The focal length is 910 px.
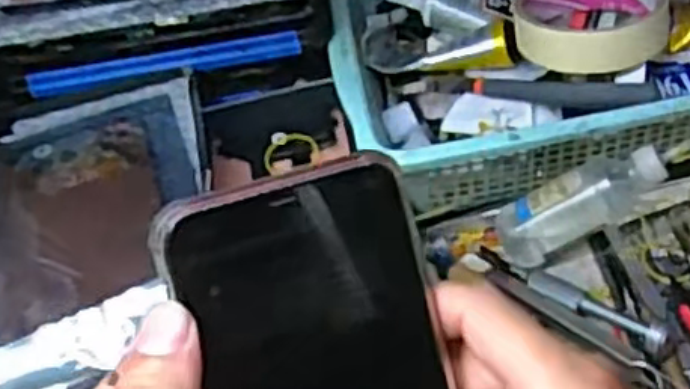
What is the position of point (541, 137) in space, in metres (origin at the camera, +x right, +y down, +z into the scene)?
(0.098, -0.028, 0.444)

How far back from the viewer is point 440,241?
49.6 cm

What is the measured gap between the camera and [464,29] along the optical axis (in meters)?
0.53

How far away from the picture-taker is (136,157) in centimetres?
46.7

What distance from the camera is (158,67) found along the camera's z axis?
0.51 metres

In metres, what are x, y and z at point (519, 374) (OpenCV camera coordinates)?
(0.055, 0.057, 0.289)

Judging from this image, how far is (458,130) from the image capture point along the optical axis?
0.51 m

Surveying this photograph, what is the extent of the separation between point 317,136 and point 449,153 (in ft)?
0.28

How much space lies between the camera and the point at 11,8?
0.49m

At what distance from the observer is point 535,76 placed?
0.51m

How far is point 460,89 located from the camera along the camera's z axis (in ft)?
1.68

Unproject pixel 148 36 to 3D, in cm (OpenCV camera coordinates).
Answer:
(-10.2, -8.5, 51.0)

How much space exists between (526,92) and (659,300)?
0.452 feet

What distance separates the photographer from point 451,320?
30.6cm
